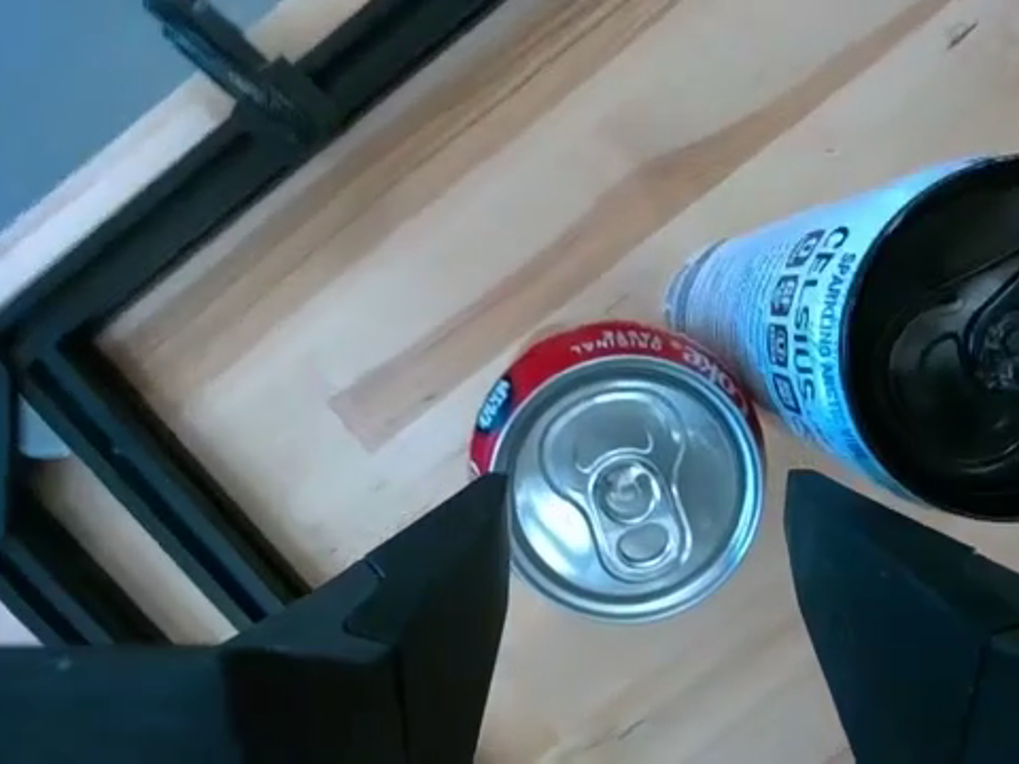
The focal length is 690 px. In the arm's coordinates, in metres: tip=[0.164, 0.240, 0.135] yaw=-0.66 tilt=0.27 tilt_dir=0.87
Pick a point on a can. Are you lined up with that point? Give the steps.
Can: at (618, 433)
Spot straight below the gripper: (639, 477)
Offset right in the picture ≈ -0.004 m
Offset up in the picture ≈ 0.008 m
Picture right, in the arm's axes = (cos(yaw), sin(yaw)) = (cos(-0.66), sin(-0.66)) = (0.790, -0.613)
Picture up, in the arm's axes = (-sin(yaw), cos(yaw)) = (0.613, 0.790)
Move = offset right × picture right + offset up × picture up = -0.004 × (0.790, -0.613) + 0.008 × (0.613, 0.790) = (0.002, 0.009) m
New position = tip + move = (0.164, 0.240) + (0.002, 0.009) = (0.166, 0.249) m
Distance to move = √(0.002² + 0.009²) = 0.009 m
Lined up (within 0.02 m)? 0.009 < 0.02, so yes
